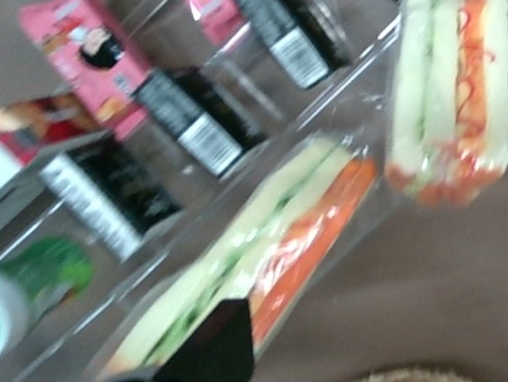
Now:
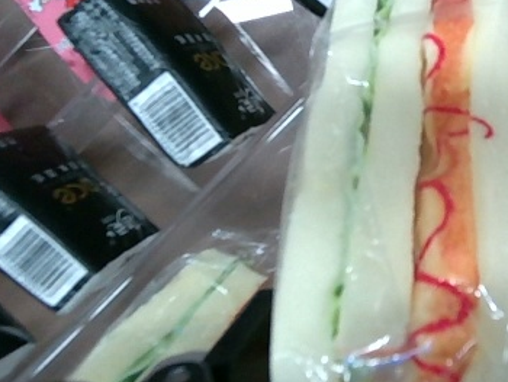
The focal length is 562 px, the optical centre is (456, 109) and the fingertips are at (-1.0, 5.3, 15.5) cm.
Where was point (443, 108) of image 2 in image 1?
[469, 46]
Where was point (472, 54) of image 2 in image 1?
[485, 19]
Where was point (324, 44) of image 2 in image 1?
[405, 12]
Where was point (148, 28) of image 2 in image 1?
[283, 1]
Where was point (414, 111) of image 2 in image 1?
[454, 47]
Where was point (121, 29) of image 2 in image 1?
[269, 2]
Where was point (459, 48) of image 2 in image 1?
[478, 16]
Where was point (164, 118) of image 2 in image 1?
[293, 57]
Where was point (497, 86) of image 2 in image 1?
[498, 36]
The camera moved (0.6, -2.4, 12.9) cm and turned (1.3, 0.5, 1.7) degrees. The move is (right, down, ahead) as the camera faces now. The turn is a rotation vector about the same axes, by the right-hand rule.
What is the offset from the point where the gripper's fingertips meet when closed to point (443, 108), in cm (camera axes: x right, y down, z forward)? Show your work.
Match in image 1: (469, 46)
Lens distortion: small
Without the rotation = (469, 46) rotated by (-1.3, -0.5, -1.7) degrees = (462, 59)
Disparity in y = 59 - 108 = -49 px
Pixels from centre = 59 - 109 = -50 px
Depth = (focal length × move down - pixels from centre × move ahead) / disparity = (562 × (-2.4) - (-50) × 12.9) / (-49) = (-1348.8 - (-645)) / (-49) = -703.8 / (-49) = 14.4 cm
Right of the camera = (x - centre x) × depth / focal length = (443 - 456) × 14.4 / 562 = -0.3 cm
Down from the camera = (y - centre y) × depth / focal length = (108 - 109) × 14.4 / 562 = 0.0 cm
Offset = (right, down, depth) - fingertips = (-0.3, 0.0, 14.4) - (-1.0, 5.3, 15.5) = (0.7, -5.3, -1.1) cm
Would closing now pinch that exact spot? no
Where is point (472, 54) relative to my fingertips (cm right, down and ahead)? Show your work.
Match in image 1: (485, 19)
Lens distortion: small
Without the rotation = (485, 19) rotated by (-1.3, -0.5, -1.7) degrees = (478, 31)
Disparity in y = 31 - 54 = -23 px
Pixels from centre = 31 - 109 = -78 px
Depth = (focal length × move down - pixels from centre × move ahead) / disparity = (562 × (-2.4) - (-78) × 12.9) / (-23) = (-1348.8 - (-1006.2)) / (-23) = -342.6 / (-23) = 14.9 cm
Right of the camera = (x - centre x) × depth / focal length = (472 - 456) × 14.9 / 562 = 0.4 cm
Down from the camera = (y - centre y) × depth / focal length = (54 - 109) × 14.9 / 562 = -1.5 cm
Offset = (right, down, depth) - fingertips = (0.4, -1.5, 14.9) - (-1.0, 5.3, 15.5) = (1.4, -6.8, -0.6) cm
Would closing now pinch that exact spot? no
